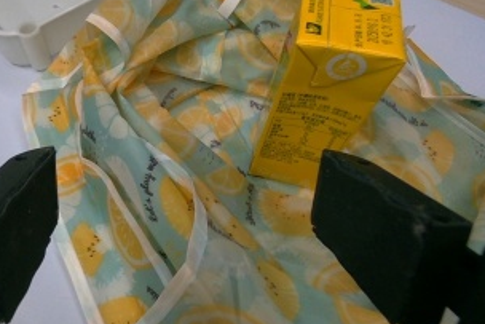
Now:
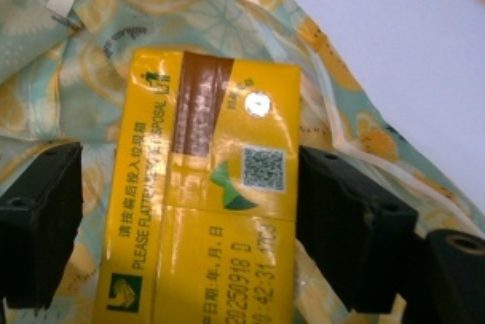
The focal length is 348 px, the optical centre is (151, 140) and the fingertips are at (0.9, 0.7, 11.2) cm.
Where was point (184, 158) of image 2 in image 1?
out of view
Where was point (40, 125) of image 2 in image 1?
[208, 69]
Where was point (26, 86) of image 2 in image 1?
[202, 47]
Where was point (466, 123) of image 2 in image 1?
out of view
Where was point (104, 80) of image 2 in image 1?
[251, 50]
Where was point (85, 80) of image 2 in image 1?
[239, 48]
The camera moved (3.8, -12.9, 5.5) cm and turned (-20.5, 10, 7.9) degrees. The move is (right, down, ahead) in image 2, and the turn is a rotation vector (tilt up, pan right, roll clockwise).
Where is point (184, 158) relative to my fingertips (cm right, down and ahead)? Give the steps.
Match in image 1: out of view, so can't triangulate
Depth by eye ≈ 7.4 cm
Right of the camera = (x - centre x) · depth / focal length = (184 - 151) · 7.4 / 348 = 0.7 cm
Down from the camera = (y - centre y) · depth / focal length = (158 - 140) · 7.4 / 348 = 0.4 cm
Offset = (right, down, depth) - fingertips = (0.7, 0.4, 7.4) - (0.9, 0.7, 11.2) = (-0.2, -0.3, -3.8) cm
Between the fingers? maybe
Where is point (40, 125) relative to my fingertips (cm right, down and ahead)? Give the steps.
Match in image 1: (208, 69)
Lens distortion: small
With the camera's turn undone = (208, 69) rotated by (20.5, -10, -7.9) degrees = (129, -80)
Parallax in y = -80 - 125 = -205 px
Pixels from centre = -80 - 140 = -220 px
Depth = (focal length · move down - pixels from centre · move ahead) / parallax = (348 · (-12.9) - (-220) · 5.5) / (-205) = (-4489.2 - (-1210)) / (-205) = -3279.2 / (-205) = 16.0 cm
Right of the camera = (x - centre x) · depth / focal length = (40 - 151) · 16.0 / 348 = -5.1 cm
Down from the camera = (y - centre y) · depth / focal length = (125 - 140) · 16.0 / 348 = -0.7 cm
Offset = (right, down, depth) - fingertips = (-5.1, -0.7, 16.0) - (0.9, 0.7, 11.2) = (-6.0, -1.4, 4.8) cm
Between the fingers? no
